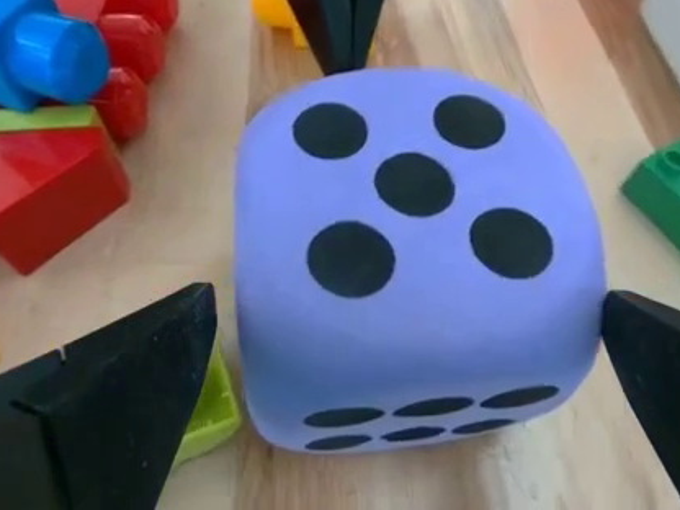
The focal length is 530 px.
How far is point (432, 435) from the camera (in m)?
0.138
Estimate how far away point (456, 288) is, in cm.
9.9
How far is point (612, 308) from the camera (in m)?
0.105
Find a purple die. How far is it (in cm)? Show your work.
Location: (420, 272)
Opposite edges: (236, 273), (599, 236)
Size in the image = sqrt((599 - 236)^2 + (273 - 236)^2) = 365 px
True size ≈ 7.3 cm
Depth = focal length * true size / size in the image = 530 * 7.3 / 365 = 10.6 cm
